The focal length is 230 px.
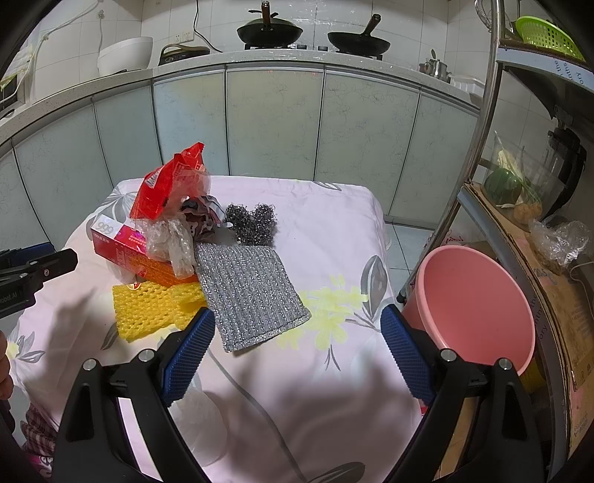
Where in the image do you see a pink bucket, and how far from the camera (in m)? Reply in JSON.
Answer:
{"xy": [472, 308], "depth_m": 0.309}

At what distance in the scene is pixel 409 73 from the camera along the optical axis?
62.1 cm

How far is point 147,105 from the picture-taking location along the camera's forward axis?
736 millimetres

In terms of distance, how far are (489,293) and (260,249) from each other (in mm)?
372

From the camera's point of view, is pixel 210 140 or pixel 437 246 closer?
pixel 437 246

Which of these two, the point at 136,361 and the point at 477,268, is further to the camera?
the point at 477,268

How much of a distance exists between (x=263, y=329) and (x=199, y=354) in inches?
4.27

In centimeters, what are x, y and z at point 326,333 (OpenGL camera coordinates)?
(2.8, -8.2, -20.4)

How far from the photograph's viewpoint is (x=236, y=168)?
1007 millimetres

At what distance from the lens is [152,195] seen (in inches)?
6.48

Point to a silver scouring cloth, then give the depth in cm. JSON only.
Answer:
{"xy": [248, 293], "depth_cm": 20.0}

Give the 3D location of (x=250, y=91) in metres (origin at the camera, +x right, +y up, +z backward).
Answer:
(-0.188, 0.622, -0.759)

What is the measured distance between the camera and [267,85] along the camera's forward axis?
2.429 ft

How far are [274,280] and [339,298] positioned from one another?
0.07m

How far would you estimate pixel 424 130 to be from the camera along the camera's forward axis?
778 millimetres

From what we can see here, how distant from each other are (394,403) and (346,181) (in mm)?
967

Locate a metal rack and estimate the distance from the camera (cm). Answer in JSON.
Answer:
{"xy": [479, 148], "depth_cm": 38.4}

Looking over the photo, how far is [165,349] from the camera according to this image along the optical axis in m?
0.07

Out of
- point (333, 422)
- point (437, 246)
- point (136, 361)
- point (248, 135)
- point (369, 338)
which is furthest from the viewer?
point (248, 135)

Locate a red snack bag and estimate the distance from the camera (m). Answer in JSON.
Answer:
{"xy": [167, 185], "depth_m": 0.160}

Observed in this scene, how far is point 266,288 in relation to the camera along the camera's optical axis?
8.17 inches
